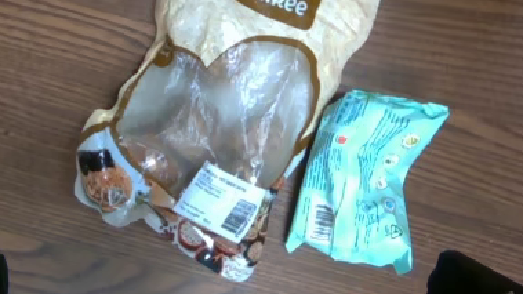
Question: Does nudging the teal packet located at [380, 129] toward the right edge of the picture mean closing in on the PanTree pouch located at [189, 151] sideways?
Answer: No

Question: Setting something down next to the teal packet located at [380, 129] but not between the teal packet located at [380, 129] and the PanTree pouch, which side of the teal packet located at [380, 129] should it go, right or left?
Answer: Right

